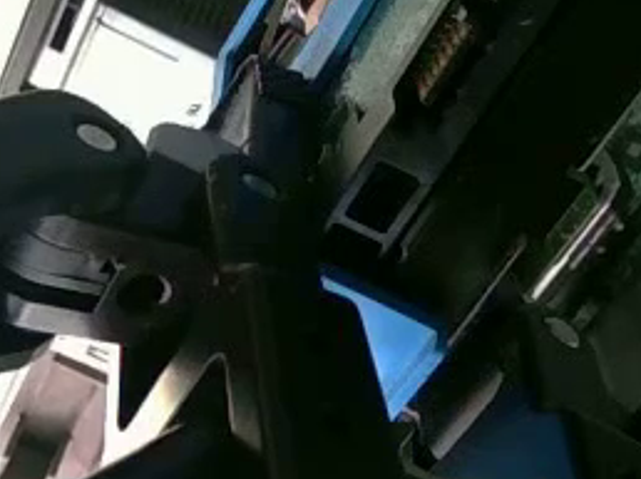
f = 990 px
[request] Which one is less deep in the scene, the surface at x=234, y=261 or the surface at x=453, y=194?
[reply] The surface at x=234, y=261
[request] Guess how far the surface at x=525, y=229 is from the lens. (in cm)
[reply] ~12.4 centimeters
[request] does the surface at x=326, y=428 sit closer to the lens than the surface at x=150, y=227 does
[reply] Yes
